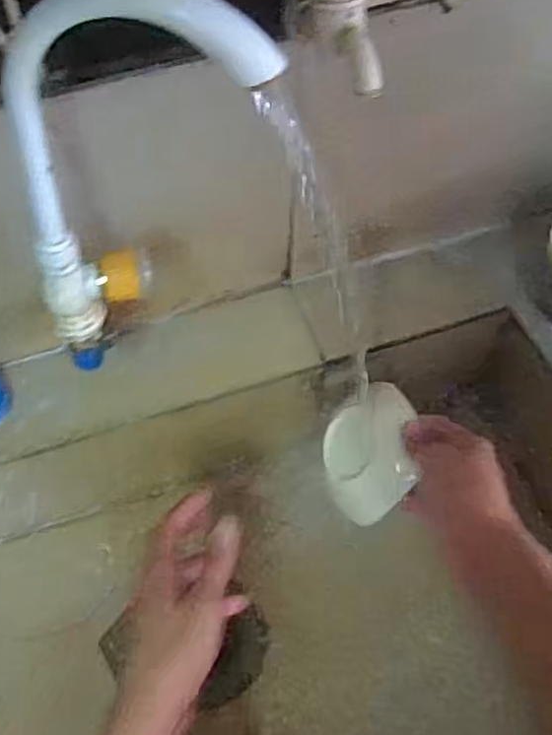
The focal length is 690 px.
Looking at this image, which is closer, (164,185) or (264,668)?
(164,185)

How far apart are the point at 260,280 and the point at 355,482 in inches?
8.41

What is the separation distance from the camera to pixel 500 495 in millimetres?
524

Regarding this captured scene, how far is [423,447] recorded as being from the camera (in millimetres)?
561

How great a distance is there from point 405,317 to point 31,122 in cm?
48.4

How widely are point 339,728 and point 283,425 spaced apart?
0.855ft

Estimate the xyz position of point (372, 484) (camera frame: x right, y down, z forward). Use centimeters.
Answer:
(7.5, 9.0, 61.2)

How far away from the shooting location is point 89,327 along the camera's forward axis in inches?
19.59

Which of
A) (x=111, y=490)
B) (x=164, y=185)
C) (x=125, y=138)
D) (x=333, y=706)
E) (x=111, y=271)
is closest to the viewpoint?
(x=111, y=271)

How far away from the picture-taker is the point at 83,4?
0.309 metres

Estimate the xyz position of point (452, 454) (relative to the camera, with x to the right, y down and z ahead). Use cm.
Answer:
(12.6, 5.8, 54.4)

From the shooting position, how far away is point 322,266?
2.293 ft

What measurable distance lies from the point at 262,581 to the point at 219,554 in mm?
234

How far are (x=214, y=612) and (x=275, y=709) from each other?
0.834 ft

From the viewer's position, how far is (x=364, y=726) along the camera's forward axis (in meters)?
0.670

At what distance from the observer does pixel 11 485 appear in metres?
0.921

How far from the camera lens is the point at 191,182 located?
59.8cm

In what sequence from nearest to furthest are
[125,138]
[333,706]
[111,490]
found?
1. [125,138]
2. [333,706]
3. [111,490]

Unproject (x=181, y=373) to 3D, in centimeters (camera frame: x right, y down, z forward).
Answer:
(-10.0, 0.2, 71.7)

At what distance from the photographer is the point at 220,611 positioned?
0.479m

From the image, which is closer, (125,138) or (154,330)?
(125,138)

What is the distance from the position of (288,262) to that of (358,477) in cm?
21.4

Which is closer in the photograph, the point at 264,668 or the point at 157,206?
the point at 157,206
